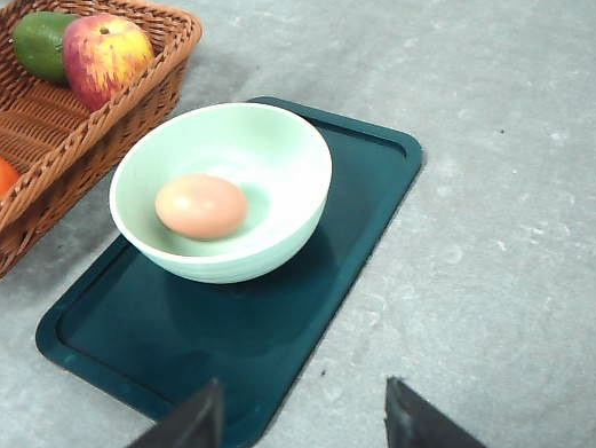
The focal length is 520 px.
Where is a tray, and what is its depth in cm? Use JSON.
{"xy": [137, 330], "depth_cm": 32.4}
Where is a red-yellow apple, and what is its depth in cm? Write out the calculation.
Pixel: (106, 49)
Edges: (68, 80), (132, 23)
Apparent size = sqrt((132 - 68)^2 + (80 - 23)^2) = 86 px
Actual size: about 6.6 cm
Distance from the camera = focal length * actual size / apparent size = 520 * 6.6 / 86 = 39.9 cm
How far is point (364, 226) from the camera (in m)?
0.354
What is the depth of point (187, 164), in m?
0.352
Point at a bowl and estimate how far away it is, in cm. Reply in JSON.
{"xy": [260, 147], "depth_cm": 35.3}
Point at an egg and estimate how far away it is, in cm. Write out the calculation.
Pixel: (201, 205)
Edges: (155, 206), (246, 206)
Apparent size = 246 - 155 = 91 px
Actual size: about 5.8 cm
Distance from the camera = focal length * actual size / apparent size = 520 * 5.8 / 91 = 33.1 cm
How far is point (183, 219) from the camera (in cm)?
32.4
